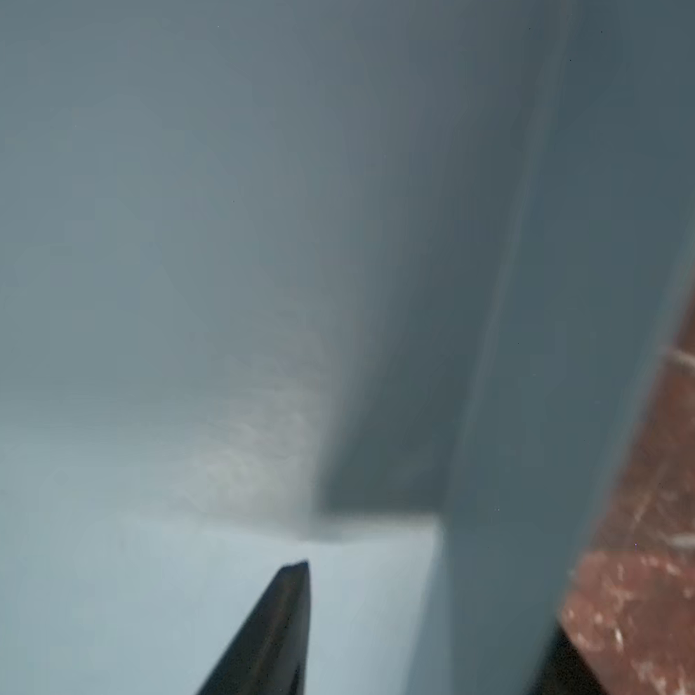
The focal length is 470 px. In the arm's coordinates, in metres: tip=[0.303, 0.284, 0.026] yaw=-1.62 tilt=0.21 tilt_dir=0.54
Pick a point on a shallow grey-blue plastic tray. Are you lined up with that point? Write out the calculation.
Shallow grey-blue plastic tray: pixel (266, 187)
Where the gripper would land: (407, 539)
Error right in the image ~ -0.026 m
Error up in the image ~ 0.073 m
Image right, in the arm's axes = (cos(yaw), sin(yaw)) = (cos(-1.62), sin(-1.62)) = (-0.049, -0.999)
Image up, in the arm's axes = (-sin(yaw), cos(yaw)) = (0.999, -0.049)
Move = error right * image right + error up * image up = -0.026 * (-0.049, -0.999) + 0.073 * (0.999, -0.049) = (0.074, 0.022) m
Goal = tip + move = (0.303, 0.284) + (0.074, 0.022) = (0.377, 0.306) m
Distance to move = sqrt(0.074**2 + 0.022**2) = 0.077 m
Lined up (within 0.02 m)? 0.077 >= 0.02, so no
